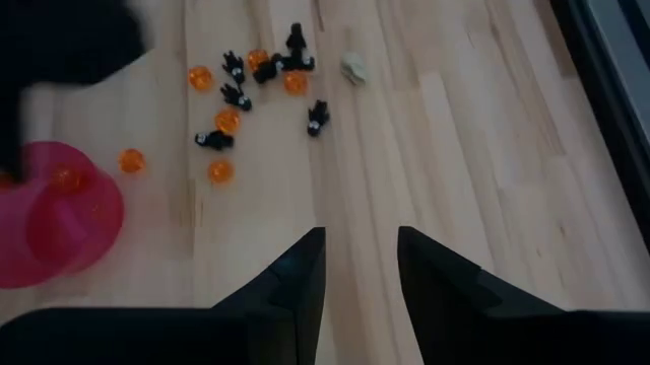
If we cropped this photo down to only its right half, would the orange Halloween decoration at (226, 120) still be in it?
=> No.
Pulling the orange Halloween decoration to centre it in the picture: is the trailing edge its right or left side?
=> Left.
